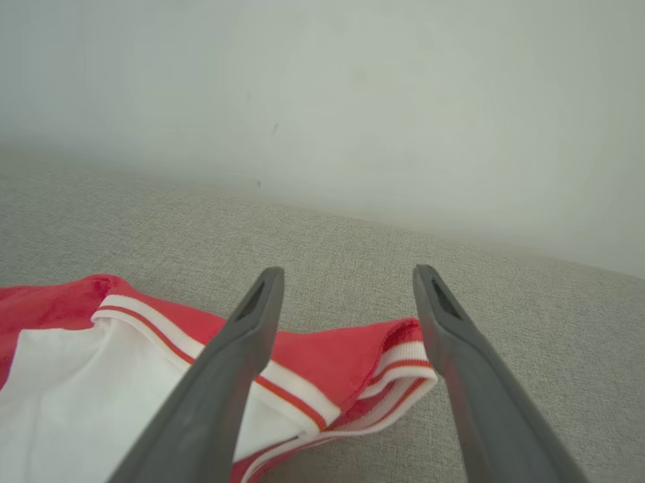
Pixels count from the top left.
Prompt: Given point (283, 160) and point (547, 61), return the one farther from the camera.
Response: point (283, 160)

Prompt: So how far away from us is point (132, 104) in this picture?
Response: about 0.473 m

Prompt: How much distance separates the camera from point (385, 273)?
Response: about 0.245 m

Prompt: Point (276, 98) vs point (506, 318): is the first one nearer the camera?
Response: no

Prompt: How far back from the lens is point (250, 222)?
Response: about 0.294 m

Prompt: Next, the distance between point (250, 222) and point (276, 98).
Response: about 0.196 m

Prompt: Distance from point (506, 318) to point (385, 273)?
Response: about 0.091 m

